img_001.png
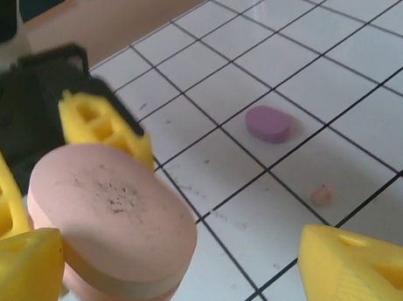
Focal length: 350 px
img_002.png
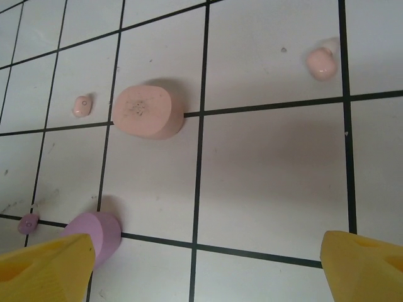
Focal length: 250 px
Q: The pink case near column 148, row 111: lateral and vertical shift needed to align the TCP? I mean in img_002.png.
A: Adjust 4.2 centimetres left and 1.8 centimetres up.
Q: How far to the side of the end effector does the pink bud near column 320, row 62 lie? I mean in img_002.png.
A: About 7.2 centimetres right.
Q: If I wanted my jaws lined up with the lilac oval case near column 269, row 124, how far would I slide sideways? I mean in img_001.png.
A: It's 11.6 centimetres right.
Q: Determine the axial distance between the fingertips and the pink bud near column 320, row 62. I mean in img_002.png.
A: 9.4 centimetres more.
